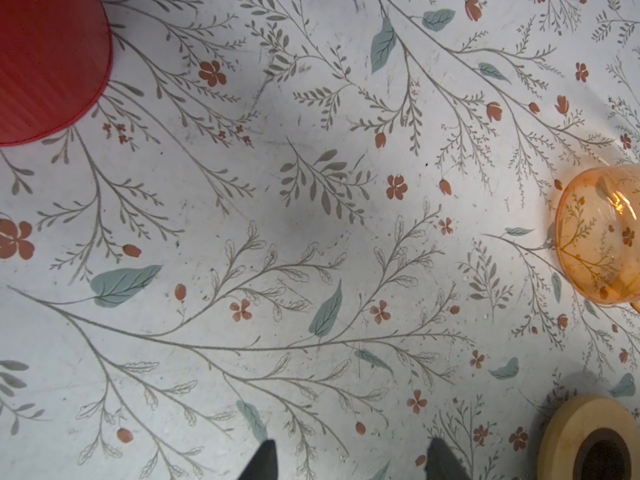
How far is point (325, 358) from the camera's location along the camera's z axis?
8.27 inches

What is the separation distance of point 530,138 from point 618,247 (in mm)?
101

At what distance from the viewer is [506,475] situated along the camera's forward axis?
233 millimetres

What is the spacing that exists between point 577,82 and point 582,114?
0.086 feet

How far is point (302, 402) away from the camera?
0.203m

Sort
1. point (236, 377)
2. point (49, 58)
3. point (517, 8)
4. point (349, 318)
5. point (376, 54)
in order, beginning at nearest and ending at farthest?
point (49, 58) → point (236, 377) → point (349, 318) → point (376, 54) → point (517, 8)

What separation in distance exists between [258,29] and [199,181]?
95mm

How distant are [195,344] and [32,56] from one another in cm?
13.4

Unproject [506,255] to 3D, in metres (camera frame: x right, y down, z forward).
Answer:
(0.144, 0.011, 0.253)

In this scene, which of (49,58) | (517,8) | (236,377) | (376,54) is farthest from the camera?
(517,8)

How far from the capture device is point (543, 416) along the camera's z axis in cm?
24.6

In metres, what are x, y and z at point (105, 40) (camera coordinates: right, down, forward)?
(-0.107, -0.094, 0.192)

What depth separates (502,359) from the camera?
0.242 metres

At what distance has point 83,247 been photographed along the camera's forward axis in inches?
7.32

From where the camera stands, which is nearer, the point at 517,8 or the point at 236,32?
the point at 236,32

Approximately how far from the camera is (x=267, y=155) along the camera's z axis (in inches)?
8.44

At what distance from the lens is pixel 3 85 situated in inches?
5.89

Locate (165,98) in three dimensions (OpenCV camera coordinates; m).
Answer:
(-0.084, -0.072, 0.204)

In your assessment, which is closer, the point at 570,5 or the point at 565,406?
the point at 565,406

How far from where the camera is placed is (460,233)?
244 millimetres

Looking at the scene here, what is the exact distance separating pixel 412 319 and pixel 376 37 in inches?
7.12

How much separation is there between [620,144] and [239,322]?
0.358m
